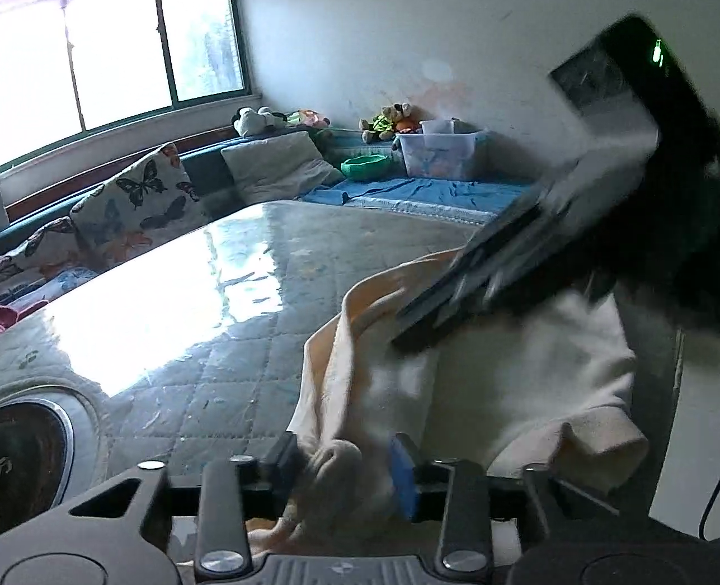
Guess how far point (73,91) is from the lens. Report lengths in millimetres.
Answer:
It's 1941 millimetres away.
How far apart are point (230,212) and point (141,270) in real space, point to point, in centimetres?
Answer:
The distance is about 162.8 centimetres.
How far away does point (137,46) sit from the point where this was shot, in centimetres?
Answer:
About 217.7 centimetres from the camera.
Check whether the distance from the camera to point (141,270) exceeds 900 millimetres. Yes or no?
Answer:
No
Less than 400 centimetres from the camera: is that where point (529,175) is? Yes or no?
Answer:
Yes
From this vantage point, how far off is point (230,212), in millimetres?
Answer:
Estimated at 2075 millimetres.
